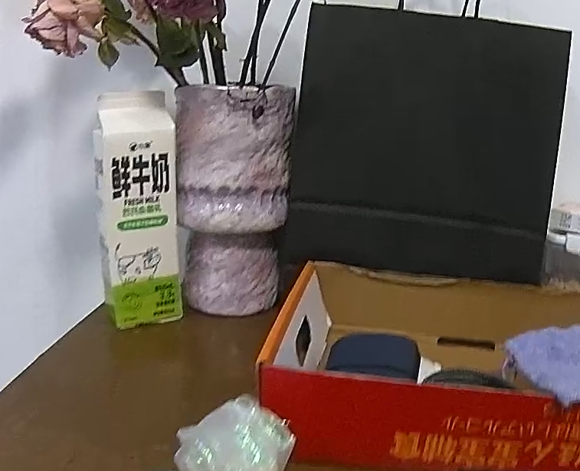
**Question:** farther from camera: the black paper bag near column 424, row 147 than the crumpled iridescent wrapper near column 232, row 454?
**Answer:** Yep

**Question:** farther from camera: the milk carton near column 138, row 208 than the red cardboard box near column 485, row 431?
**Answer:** Yep

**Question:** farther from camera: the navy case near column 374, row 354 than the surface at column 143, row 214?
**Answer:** Nope

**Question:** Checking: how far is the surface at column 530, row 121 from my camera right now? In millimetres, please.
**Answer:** Somewhere near 492 mm.

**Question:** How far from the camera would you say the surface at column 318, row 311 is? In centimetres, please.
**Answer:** It's about 53.3 cm away.

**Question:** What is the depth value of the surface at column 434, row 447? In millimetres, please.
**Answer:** The camera is 333 mm from the surface at column 434, row 447.

